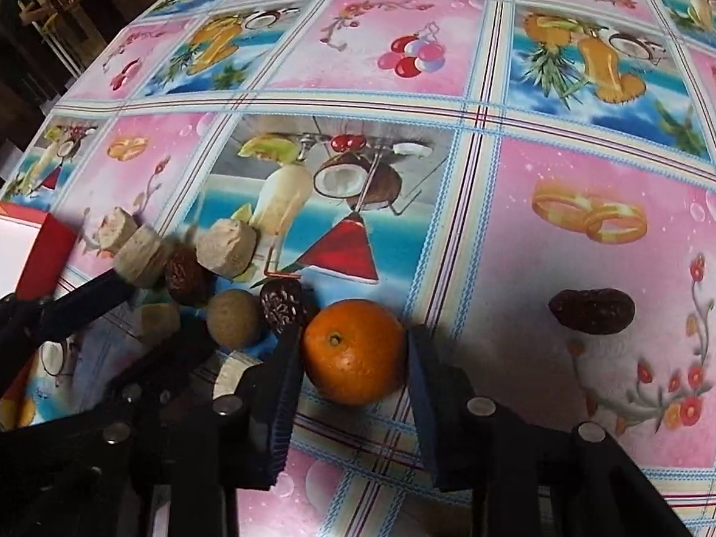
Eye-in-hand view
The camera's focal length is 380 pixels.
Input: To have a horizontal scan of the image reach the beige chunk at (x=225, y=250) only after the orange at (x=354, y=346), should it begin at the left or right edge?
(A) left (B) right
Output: (B)
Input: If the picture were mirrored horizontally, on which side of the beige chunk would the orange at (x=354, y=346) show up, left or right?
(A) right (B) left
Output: (B)
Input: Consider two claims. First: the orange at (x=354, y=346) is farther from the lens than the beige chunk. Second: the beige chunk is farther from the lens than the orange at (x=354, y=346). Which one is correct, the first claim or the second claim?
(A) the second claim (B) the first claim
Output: (A)
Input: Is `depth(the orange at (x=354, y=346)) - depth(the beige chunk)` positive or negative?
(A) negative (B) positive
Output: (A)
